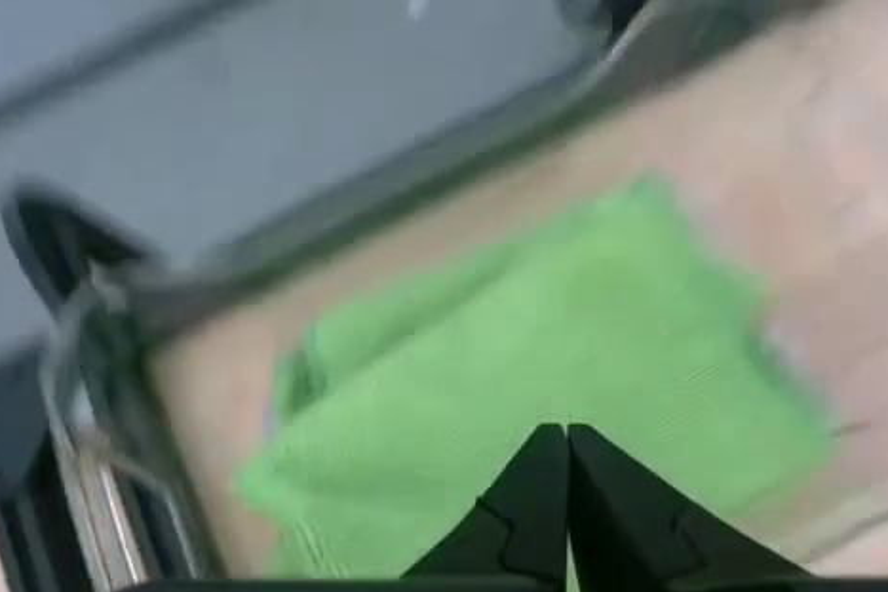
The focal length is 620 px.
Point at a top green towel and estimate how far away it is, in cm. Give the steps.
Location: (544, 362)
Edges: (270, 519), (757, 318)
Size in the image = sqrt((757 - 270)**2 + (519 - 318)**2) = 527 px
Actual size ~ 19.8 cm
Distance from the camera = focal length * actual size / size in the image = 620 * 19.8 / 527 = 23.3 cm
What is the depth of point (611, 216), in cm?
24.4
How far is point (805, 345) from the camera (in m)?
0.261
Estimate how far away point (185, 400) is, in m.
0.282
